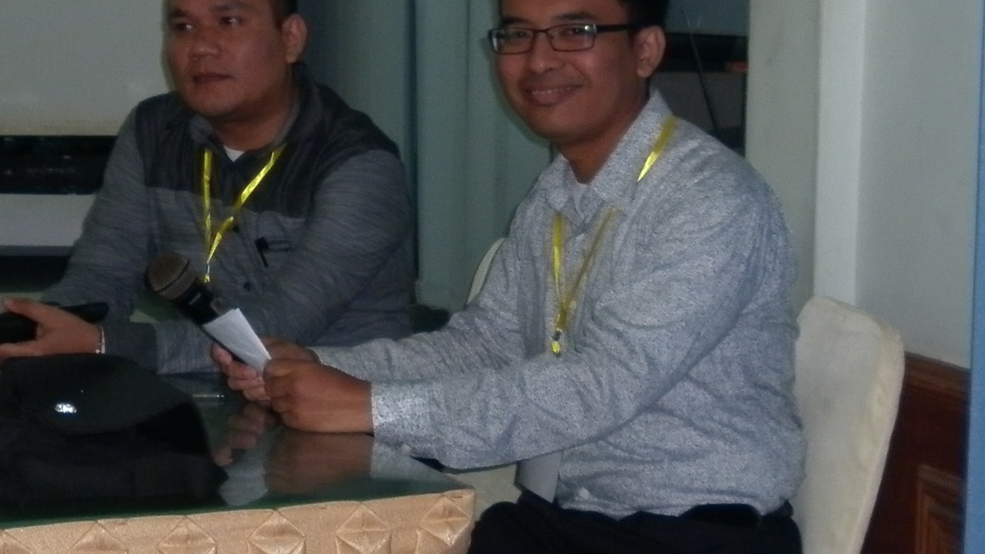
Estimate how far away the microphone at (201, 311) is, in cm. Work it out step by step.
Opposite edges: (151, 260), (269, 357)
Real size across the line of sight ≈ 17.6 cm
Apparent size = √((269 - 151)² + (357 - 260)²) = 153 px
Focal length ≈ 2170 px
Distance from the camera = focal length · real size / apparent size = 2170 · 17.6 / 153 = 249.6 cm
